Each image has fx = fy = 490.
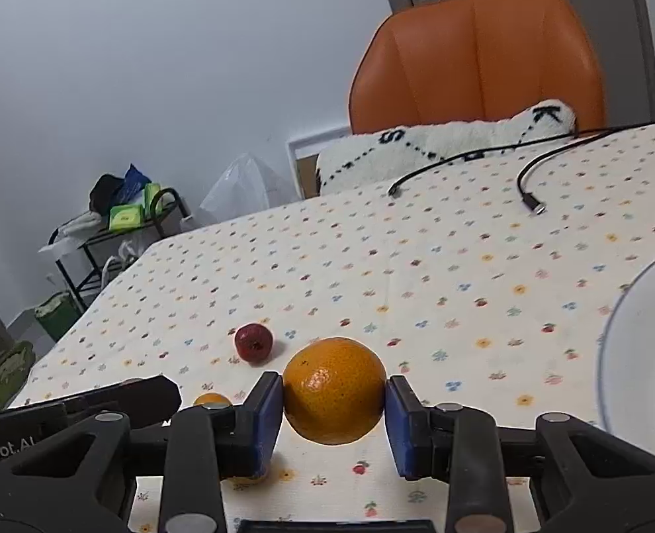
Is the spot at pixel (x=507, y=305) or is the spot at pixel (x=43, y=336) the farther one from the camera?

spot at pixel (x=43, y=336)

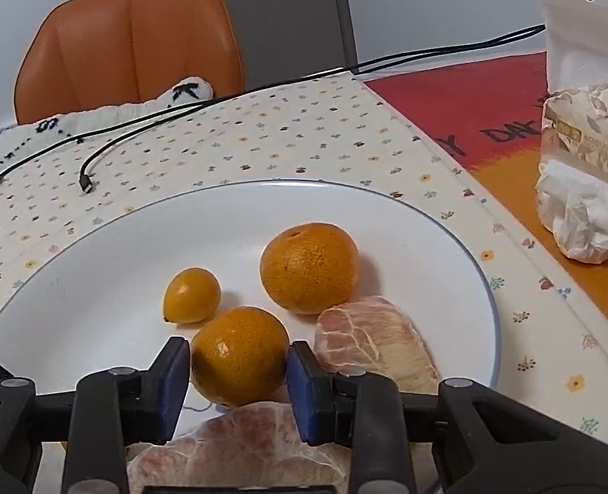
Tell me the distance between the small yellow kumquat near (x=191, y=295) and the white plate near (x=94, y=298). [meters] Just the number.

0.05

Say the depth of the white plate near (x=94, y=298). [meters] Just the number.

0.23

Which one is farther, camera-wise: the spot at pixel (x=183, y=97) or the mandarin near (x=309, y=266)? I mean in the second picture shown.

spot at pixel (x=183, y=97)

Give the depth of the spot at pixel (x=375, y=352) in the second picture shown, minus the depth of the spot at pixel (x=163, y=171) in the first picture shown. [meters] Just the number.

-1.77

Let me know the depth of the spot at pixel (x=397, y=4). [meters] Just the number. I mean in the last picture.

1.30

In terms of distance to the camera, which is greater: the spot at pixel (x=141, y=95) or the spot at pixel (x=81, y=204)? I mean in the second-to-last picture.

spot at pixel (x=81, y=204)

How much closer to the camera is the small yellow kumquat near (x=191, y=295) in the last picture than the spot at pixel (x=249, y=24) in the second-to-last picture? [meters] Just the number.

1.37

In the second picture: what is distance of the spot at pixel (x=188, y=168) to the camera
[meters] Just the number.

0.37

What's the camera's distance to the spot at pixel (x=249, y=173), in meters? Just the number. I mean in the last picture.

0.36

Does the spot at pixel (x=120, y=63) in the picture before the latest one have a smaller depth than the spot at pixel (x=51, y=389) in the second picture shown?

Nope

